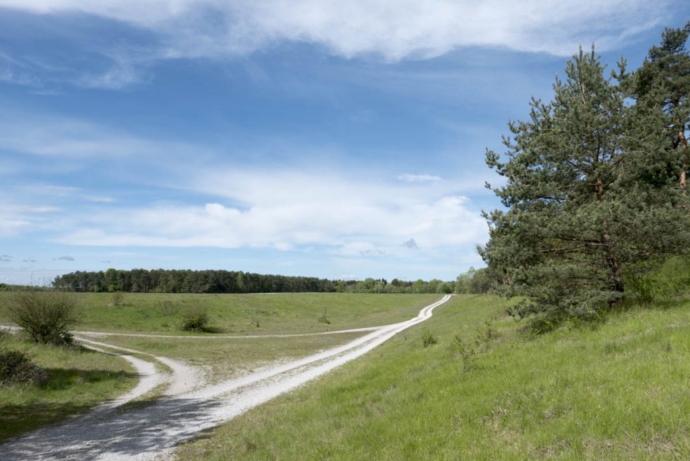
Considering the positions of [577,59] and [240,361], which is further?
[240,361]

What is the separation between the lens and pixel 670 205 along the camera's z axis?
40.2 feet

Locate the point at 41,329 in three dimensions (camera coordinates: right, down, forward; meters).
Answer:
(-21.22, 6.90, 26.72)

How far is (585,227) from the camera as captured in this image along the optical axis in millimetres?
12266

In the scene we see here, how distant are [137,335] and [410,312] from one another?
49.5m

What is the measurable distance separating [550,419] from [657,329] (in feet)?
17.1

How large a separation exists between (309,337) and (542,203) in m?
30.6

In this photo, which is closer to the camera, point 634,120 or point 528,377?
point 528,377

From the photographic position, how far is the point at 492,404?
26.7 ft

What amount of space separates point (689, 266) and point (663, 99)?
42.4ft

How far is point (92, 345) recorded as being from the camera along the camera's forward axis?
32.0 metres

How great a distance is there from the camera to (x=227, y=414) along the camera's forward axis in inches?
524

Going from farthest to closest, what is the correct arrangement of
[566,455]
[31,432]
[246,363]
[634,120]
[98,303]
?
[98,303] → [246,363] → [634,120] → [31,432] → [566,455]

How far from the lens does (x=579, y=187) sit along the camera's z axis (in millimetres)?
14602

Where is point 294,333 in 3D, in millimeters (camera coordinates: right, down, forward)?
(-5994, 12187, 45031)

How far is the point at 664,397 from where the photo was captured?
6152 millimetres

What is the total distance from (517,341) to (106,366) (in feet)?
71.6

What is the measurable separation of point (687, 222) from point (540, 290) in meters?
4.76

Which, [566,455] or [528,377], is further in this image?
[528,377]

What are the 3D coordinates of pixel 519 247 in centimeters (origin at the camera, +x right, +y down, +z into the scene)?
(648, 61, 1421)

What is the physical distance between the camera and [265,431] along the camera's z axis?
10.6 metres

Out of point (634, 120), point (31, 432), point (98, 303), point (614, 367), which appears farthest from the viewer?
point (98, 303)

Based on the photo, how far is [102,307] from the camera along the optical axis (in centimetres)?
5588
